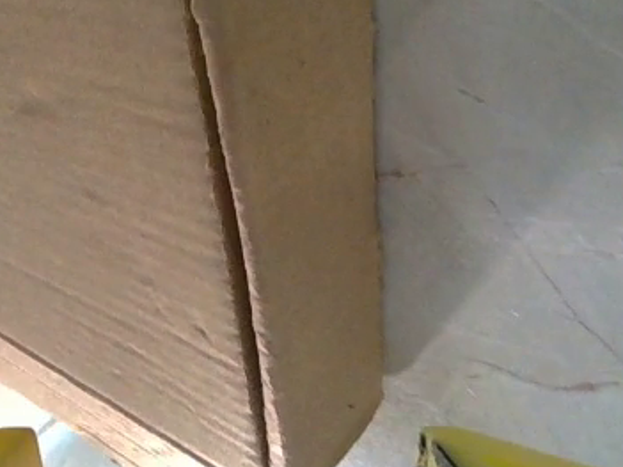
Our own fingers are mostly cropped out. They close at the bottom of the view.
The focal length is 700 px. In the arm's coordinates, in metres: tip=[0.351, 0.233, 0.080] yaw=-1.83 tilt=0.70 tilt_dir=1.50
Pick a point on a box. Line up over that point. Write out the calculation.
Box: at (64, 4)
Spot straight below the gripper: (445, 231)
Gap right in the image ~ -0.054 m
Gap up in the image ~ 0.046 m
Image right, in the arm's axes = (cos(yaw), sin(yaw)) = (cos(-1.83), sin(-1.83)) = (-0.256, -0.967)
Image up, in the arm's axes = (-sin(yaw), cos(yaw)) = (0.967, -0.256)
Move = gap right * image right + gap up * image up = -0.054 * (-0.256, -0.967) + 0.046 * (0.967, -0.256) = (0.058, 0.040) m
New position = tip + move = (0.351, 0.233) + (0.058, 0.040) = (0.409, 0.273) m
Length of the move = sqrt(0.058**2 + 0.040**2) = 0.070 m
Lined up already (within 0.02 m)? 0.070 >= 0.02, so no
